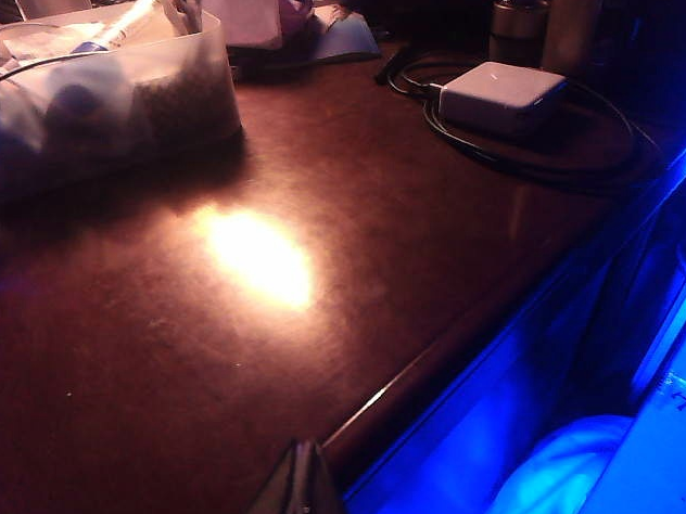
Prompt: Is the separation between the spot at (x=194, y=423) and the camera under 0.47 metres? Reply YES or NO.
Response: YES

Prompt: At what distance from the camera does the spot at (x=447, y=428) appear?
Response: around 0.241 metres

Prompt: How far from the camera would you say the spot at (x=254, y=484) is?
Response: around 0.187 metres

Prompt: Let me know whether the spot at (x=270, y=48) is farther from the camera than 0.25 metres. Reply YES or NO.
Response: YES

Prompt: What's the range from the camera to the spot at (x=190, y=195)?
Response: around 0.353 metres

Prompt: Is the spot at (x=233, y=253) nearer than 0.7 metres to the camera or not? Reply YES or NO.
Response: YES

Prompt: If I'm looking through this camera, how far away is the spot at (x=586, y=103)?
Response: around 0.434 metres

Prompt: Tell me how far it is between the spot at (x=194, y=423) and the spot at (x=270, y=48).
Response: around 0.449 metres

